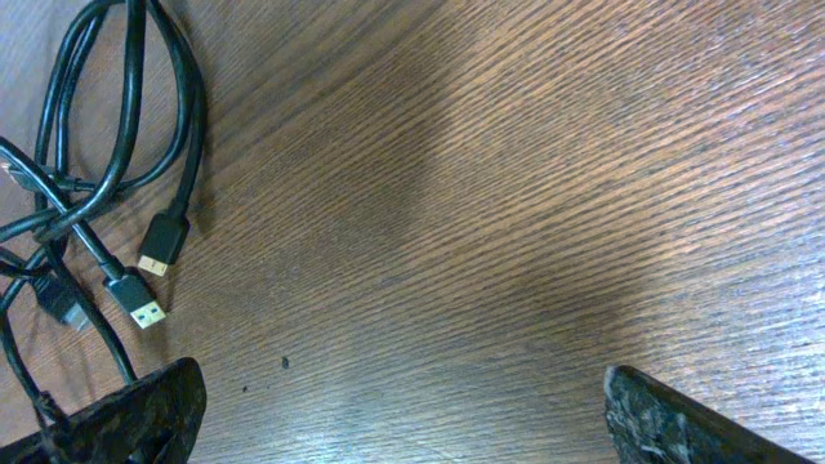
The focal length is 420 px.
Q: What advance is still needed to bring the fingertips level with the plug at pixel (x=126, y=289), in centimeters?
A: 10
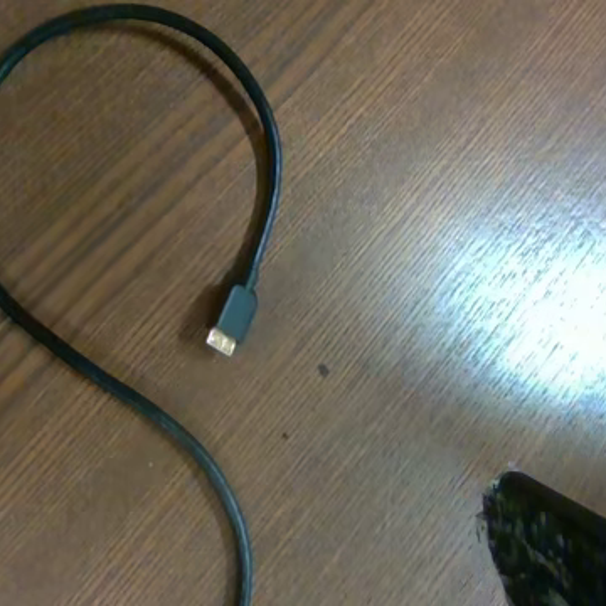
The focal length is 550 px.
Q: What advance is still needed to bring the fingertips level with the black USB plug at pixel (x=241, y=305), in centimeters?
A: 12
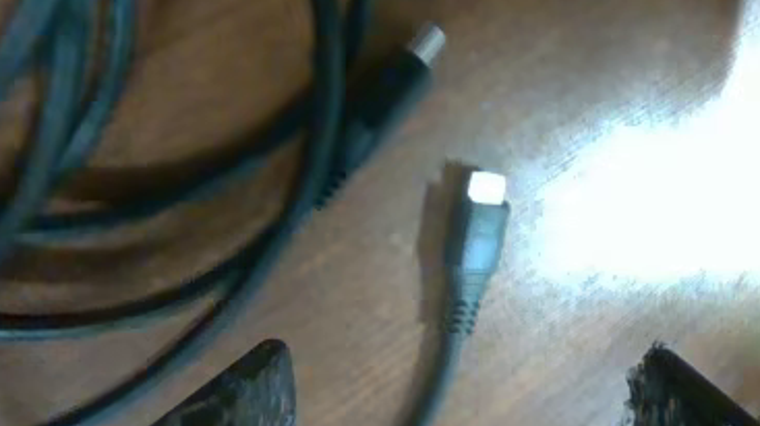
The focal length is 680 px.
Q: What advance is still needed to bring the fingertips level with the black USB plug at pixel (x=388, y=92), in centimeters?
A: 9
